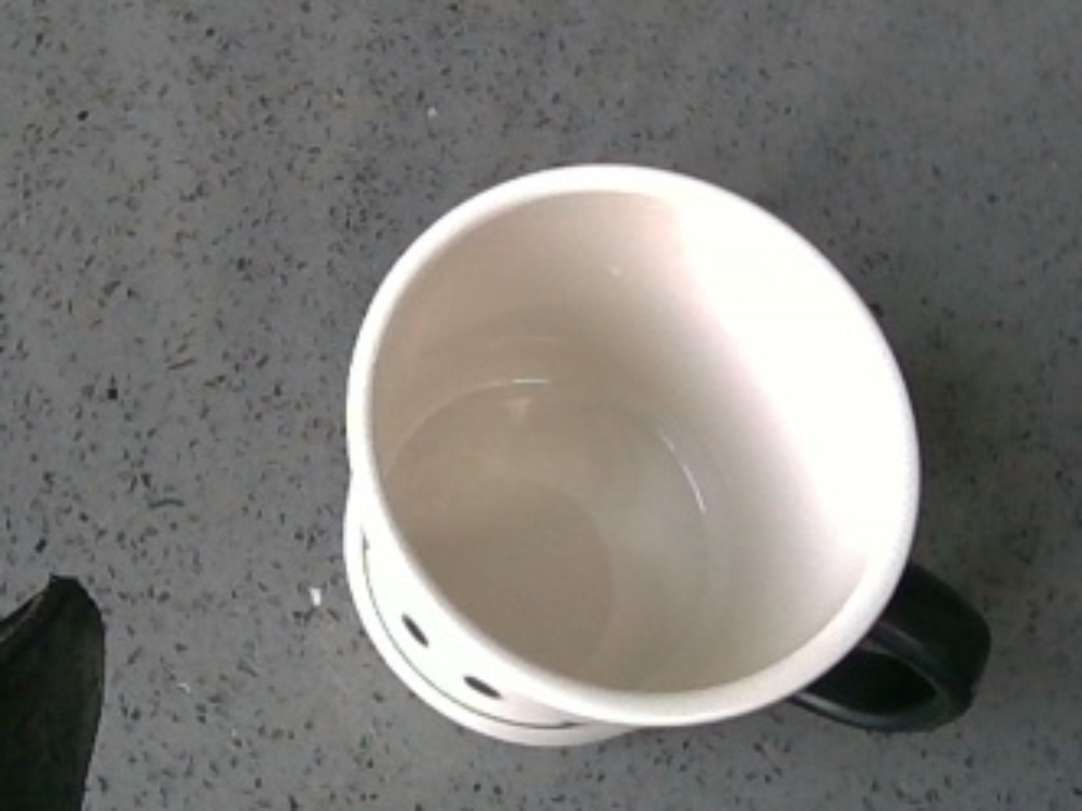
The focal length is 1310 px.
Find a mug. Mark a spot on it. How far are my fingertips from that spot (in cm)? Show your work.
Where the fingertips would meet: pixel (613, 631), depth ~ 10.2 cm
Mug: pixel (629, 515), depth ~ 28.3 cm
Ahead = object depth - fingertip depth = 28.3 - 10.2 = 18.1 cm
Right of the fingertips ~ 1.9 cm
Down from the fingertips ~ 1.3 cm
Total distance = sqrt(ahead**2 + right**2 + down**2) = sqrt(18.1**2 + 1.9**2 + 1.3**2) = 18.2 cm
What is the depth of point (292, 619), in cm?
27.0
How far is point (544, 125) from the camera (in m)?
0.324
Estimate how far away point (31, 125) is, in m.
0.300
